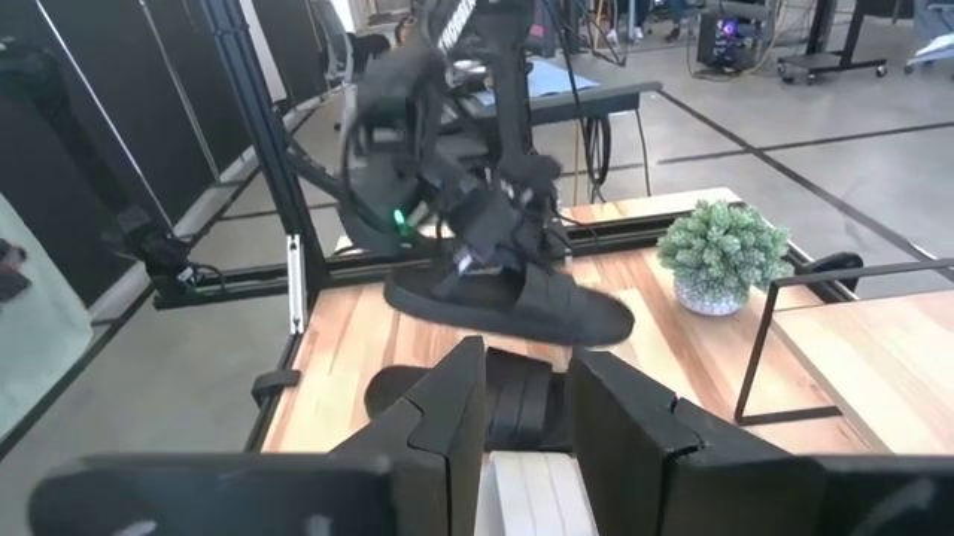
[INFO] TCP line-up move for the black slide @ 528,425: 3.7 cm to the right; 25.4 cm down
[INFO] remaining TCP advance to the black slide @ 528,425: 29.7 cm
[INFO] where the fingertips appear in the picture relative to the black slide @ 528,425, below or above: above
